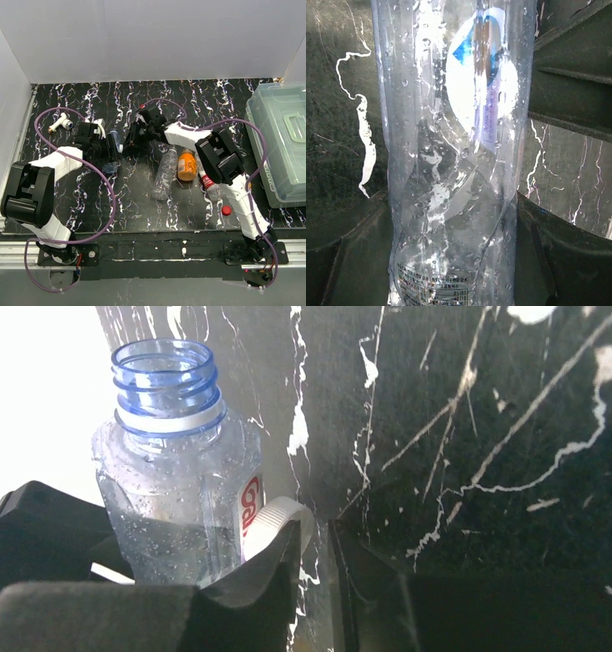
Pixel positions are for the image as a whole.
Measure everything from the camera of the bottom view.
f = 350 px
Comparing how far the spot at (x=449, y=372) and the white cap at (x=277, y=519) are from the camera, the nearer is the spot at (x=449, y=372).
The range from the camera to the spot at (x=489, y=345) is 0.073 m.
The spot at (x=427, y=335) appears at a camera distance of 0.083 m.
